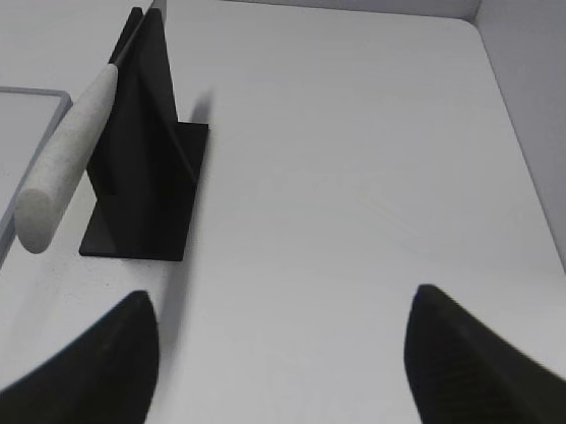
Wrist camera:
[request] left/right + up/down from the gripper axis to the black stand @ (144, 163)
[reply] 9.8 centimetres to the left / 3.6 centimetres down
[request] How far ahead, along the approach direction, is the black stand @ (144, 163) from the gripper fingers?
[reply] 25.2 centimetres
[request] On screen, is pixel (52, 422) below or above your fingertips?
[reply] below
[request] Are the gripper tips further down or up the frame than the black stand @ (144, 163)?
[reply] down
